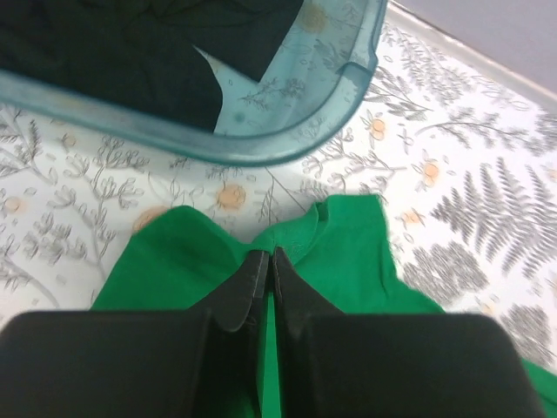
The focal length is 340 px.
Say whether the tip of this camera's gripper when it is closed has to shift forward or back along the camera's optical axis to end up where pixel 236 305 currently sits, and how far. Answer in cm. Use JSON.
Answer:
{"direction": "back", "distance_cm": 6.7}

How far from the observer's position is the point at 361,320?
0.033m

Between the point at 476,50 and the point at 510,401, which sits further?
the point at 476,50

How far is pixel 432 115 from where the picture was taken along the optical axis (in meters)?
0.288

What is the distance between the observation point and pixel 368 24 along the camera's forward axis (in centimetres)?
20.2

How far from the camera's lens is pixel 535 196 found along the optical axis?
0.298 meters

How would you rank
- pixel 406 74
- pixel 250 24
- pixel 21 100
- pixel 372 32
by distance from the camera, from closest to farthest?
pixel 21 100 → pixel 372 32 → pixel 250 24 → pixel 406 74

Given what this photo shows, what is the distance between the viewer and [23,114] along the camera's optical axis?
22.9cm

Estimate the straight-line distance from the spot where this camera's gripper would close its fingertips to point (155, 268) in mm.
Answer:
107

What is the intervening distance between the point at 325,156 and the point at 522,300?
0.205 meters

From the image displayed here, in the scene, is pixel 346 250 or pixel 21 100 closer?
pixel 21 100

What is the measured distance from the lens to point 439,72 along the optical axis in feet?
0.969

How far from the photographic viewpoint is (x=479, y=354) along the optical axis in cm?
3.1

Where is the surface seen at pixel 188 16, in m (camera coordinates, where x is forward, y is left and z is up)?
(0.247, 0.061, 0.143)

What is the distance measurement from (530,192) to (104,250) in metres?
0.350

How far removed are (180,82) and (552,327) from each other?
1.175ft

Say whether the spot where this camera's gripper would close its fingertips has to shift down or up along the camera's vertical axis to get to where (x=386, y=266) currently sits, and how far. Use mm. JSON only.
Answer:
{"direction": "down", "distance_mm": 23}

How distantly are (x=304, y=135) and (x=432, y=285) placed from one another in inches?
6.84

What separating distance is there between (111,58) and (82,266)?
0.140 m

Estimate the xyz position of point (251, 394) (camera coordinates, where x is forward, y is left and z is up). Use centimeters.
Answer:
(6.7, 0.4, -3.6)

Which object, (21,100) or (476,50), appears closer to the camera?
(21,100)

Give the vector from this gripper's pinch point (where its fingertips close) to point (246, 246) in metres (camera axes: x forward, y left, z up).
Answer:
(0.091, 0.016, -0.006)

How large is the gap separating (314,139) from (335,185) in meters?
0.091

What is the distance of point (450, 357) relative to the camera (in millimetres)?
31

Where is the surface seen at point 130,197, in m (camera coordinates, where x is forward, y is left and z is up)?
(0.235, 0.097, 0.010)

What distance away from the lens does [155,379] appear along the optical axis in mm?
30

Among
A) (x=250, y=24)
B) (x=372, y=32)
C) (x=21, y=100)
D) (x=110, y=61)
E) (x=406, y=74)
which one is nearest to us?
(x=21, y=100)
